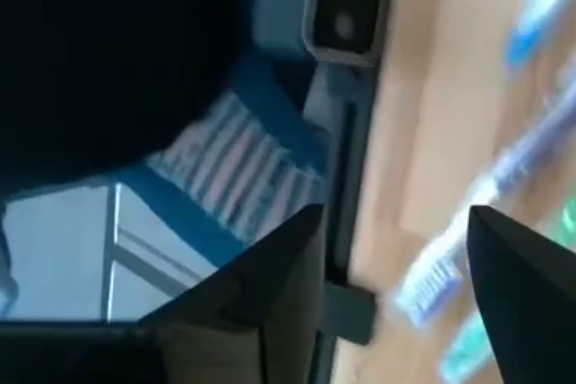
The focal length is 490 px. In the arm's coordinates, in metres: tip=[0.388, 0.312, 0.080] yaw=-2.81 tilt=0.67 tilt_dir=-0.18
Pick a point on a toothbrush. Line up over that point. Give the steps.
Toothbrush: pixel (432, 282)
Going straight down, the gripper lands at: (512, 181)
Error right in the image ≈ -0.033 m
Error up in the image ≈ -0.045 m
Image right, in the arm's axes = (cos(yaw), sin(yaw)) = (cos(-2.81), sin(-2.81)) = (-0.946, -0.326)
Image up, in the arm's axes = (-sin(yaw), cos(yaw)) = (0.326, -0.946)
Move = error right × image right + error up × image up = -0.033 × (-0.946, -0.326) + (-0.045) × (0.326, -0.946) = (0.017, 0.053) m
Goal = tip + move = (0.388, 0.312) + (0.017, 0.053) = (0.405, 0.365) m
Length of the move = √(0.017² + 0.053²) = 0.056 m
Lined up to begin with (within 0.02 m)? 0.056 ≥ 0.02, so no
